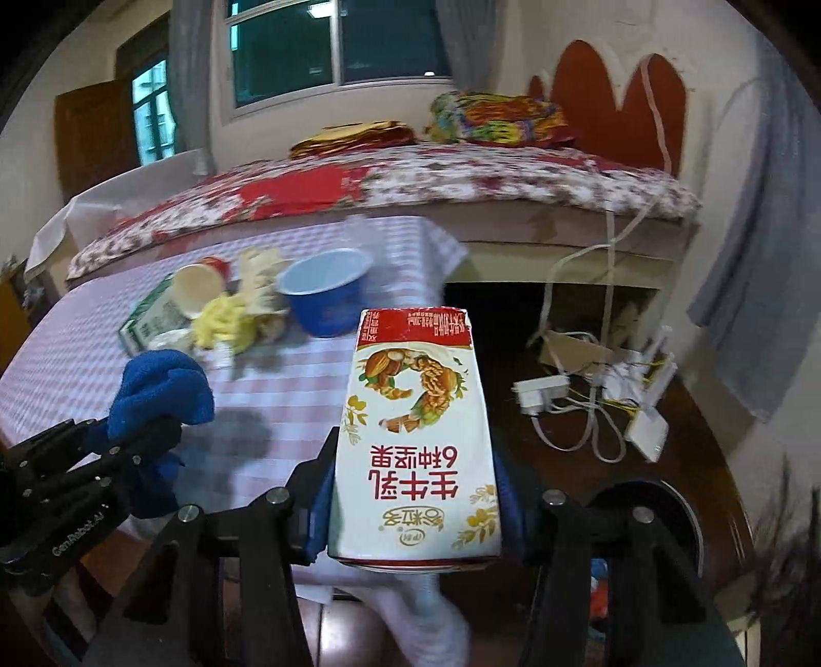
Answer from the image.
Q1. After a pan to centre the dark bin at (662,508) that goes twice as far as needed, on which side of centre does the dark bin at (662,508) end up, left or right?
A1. Left

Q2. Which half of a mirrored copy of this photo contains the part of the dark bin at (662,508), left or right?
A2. Left

